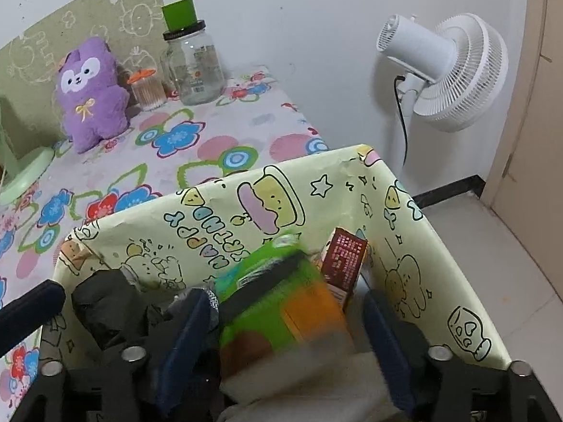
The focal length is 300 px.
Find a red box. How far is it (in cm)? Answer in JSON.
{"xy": [344, 263], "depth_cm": 15.8}
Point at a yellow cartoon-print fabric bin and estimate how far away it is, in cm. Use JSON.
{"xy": [432, 246], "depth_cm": 11.2}
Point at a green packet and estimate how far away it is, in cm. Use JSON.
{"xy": [279, 304], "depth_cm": 11.2}
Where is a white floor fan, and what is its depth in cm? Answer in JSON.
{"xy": [447, 73], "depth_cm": 47.9}
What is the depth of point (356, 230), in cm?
18.8
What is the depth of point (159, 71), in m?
0.513
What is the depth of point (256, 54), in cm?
56.1
